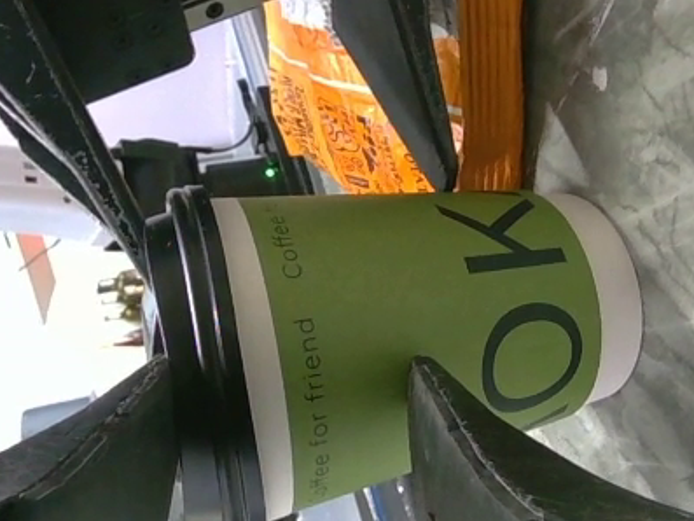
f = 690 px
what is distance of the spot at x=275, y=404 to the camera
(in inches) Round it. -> 5
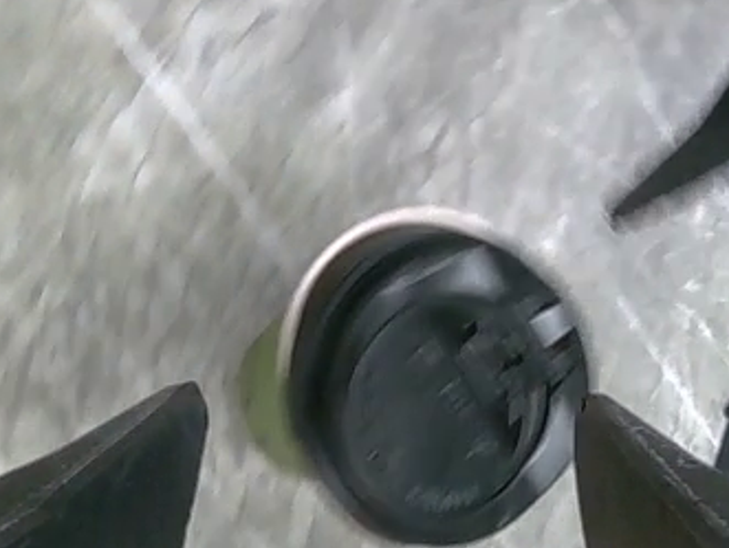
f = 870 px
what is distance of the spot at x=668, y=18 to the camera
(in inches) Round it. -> 18
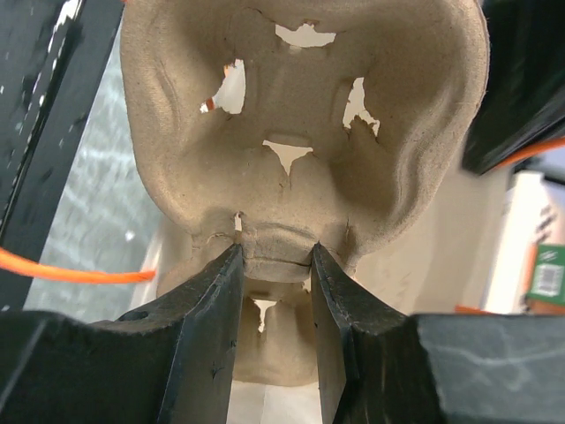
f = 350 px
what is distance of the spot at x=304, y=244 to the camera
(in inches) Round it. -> 5
